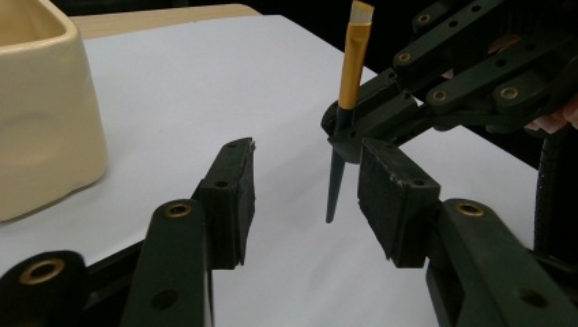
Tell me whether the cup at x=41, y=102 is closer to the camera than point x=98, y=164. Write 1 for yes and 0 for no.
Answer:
1
